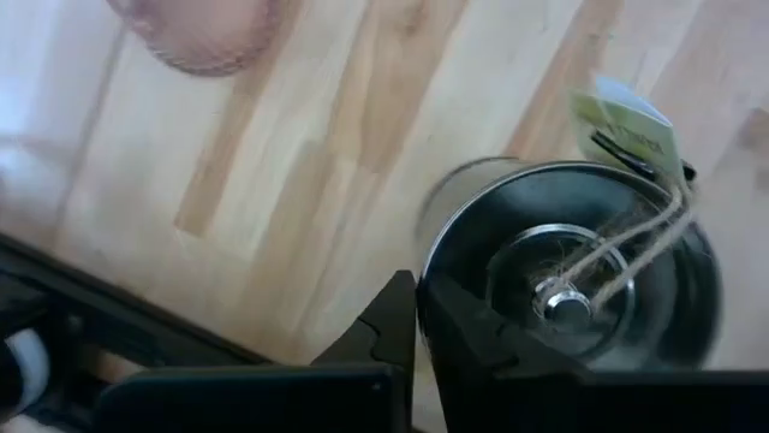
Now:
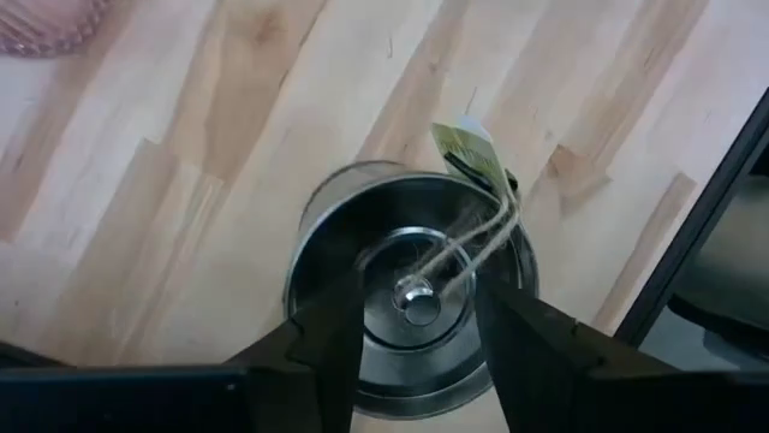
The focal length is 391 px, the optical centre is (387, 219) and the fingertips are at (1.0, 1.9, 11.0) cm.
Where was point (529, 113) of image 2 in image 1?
[714, 74]
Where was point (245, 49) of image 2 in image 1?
[395, 43]
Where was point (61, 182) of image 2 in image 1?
[240, 184]
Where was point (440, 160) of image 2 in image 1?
[586, 142]
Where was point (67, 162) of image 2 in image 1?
[244, 167]
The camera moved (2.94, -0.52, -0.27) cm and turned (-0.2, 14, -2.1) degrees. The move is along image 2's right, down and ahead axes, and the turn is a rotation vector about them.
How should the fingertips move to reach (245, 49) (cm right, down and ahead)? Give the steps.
Match in image 1: (395, 43)
Lens distortion: small
With the camera's turn undone = (395, 43) rotated by (0.2, -14, 2.1) degrees = (305, 36)
Disparity in x = 305 - 245 = 60 px
Pixels from centre = 305 - 387 = -82 px
Depth = (focal length · move right - pixels from centre · move ahead) / disparity = (391 · 2.94 - (-82) · (-0.27)) / 60 = (1149.54 - 22.14) / 60 = 1127.4 / 60 = 18.8 cm
Right of the camera = (x - centre x) · depth / focal length = (245 - 387) · 18.8 / 391 = -6.8 cm
Down from the camera = (y - centre y) · depth / focal length = (49 - 219) · 18.8 / 391 = -8.2 cm
From the fingertips = (right, down, depth) - fingertips = (-6.8, -8.2, 18.8) - (1.0, 1.9, 11.0) = (-7.8, -10.1, 7.8) cm
Would closing now pinch that exact spot? no
